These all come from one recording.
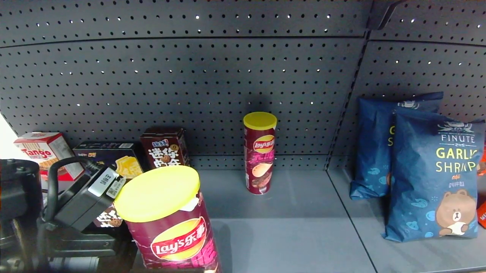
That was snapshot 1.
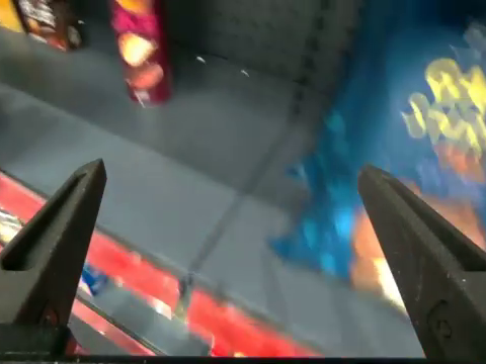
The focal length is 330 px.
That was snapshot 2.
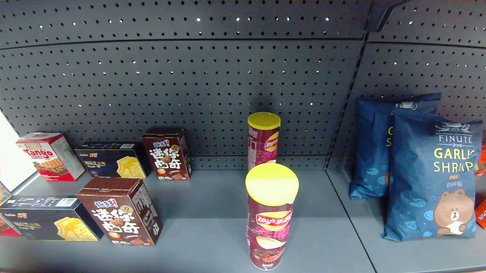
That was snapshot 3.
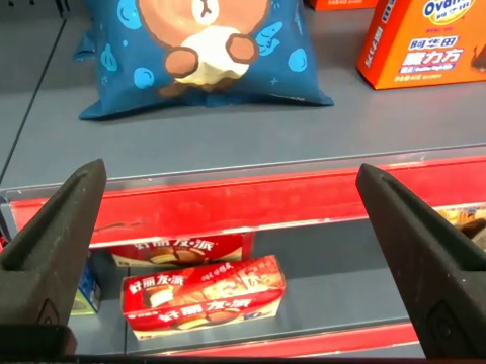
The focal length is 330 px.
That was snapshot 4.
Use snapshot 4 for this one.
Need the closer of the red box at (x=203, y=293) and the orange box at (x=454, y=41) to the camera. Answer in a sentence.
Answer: The orange box sits closer.
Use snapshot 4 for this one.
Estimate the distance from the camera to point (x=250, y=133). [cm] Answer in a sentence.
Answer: Point (x=250, y=133) sits about 25.5 cm away.
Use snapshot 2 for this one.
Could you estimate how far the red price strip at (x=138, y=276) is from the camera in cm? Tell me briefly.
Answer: Maybe 32.4 cm.
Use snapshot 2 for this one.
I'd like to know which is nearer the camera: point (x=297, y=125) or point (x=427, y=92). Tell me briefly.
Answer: Going with point (x=427, y=92).
